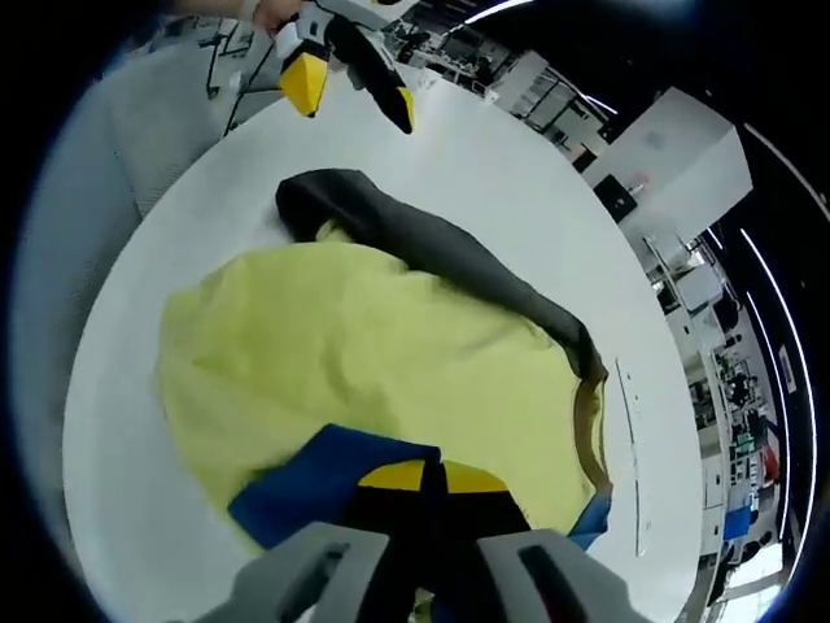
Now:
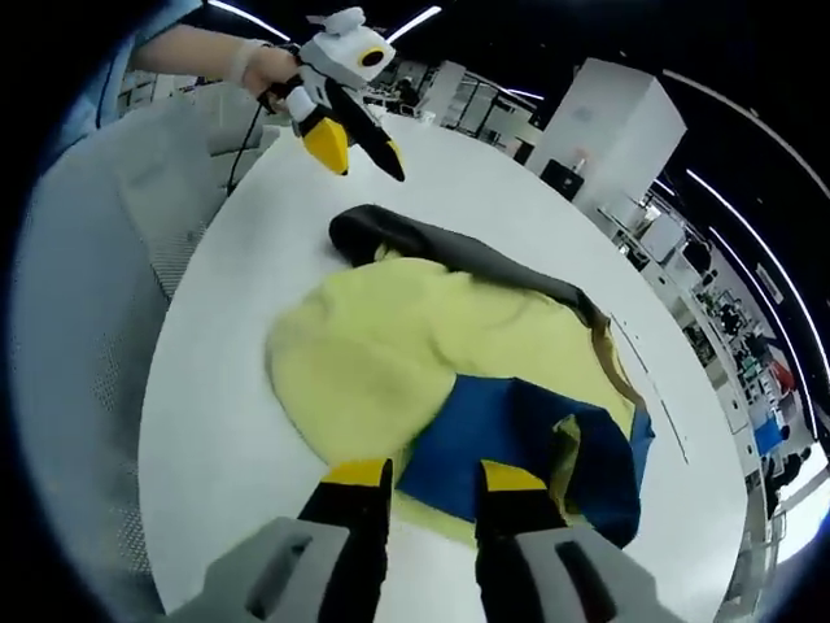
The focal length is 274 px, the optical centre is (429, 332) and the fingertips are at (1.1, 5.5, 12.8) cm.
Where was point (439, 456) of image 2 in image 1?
[273, 502]
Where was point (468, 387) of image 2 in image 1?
[333, 442]
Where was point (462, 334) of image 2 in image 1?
[388, 356]
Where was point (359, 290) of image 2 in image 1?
[266, 277]
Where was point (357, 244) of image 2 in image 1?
[300, 217]
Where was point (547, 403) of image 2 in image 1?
[440, 475]
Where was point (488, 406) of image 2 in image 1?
[354, 468]
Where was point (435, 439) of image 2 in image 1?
[273, 486]
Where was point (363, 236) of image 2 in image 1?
[308, 208]
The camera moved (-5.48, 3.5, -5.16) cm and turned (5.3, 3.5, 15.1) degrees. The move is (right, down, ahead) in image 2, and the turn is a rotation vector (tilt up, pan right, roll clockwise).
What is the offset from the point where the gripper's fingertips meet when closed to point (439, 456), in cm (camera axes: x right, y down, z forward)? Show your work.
Match in image 1: (273, 502)
Lens distortion: too large to triangulate
Depth by eye ≈ 13.7 cm
Right of the camera ≈ 0.6 cm
Down from the camera ≈ 6.6 cm
Offset = (right, down, depth) − fingertips = (0.6, 6.6, 13.7) − (1.1, 5.5, 12.8) = (-0.5, 1.1, 0.9) cm
Would closing now pinch that exact spot? maybe
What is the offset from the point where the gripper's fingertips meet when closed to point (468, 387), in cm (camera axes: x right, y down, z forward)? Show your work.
Match in image 1: (333, 442)
Lens distortion: small
With the camera's turn undone = (333, 442) rotated by (-5.3, -3.5, -15.1) degrees = (347, 501)
Shift in x = 347 − 468 = -121 px
Pixels from centre = 347 − 429 = -82 px
Depth = (focal length × move right − pixels from centre × move ahead) / shift = (274 × (-5.48) − (-82) × (-5.16)) / (-121) = (-1501.52 − 423.12) / (-121) = -1924.64 / (-121) = 15.9 cm
Right of the camera = (x − centre x) × depth / focal length = (468 − 429) × 15.9 / 274 = 2.3 cm
Down from the camera = (y − centre y) × depth / focal length = (387 − 332) × 15.9 / 274 = 3.2 cm
Offset = (right, down, depth) − fingertips = (2.3, 3.2, 15.9) − (1.1, 5.5, 12.8) = (1.2, -2.3, 3.1) cm
Would closing now pinch that exact spot? no
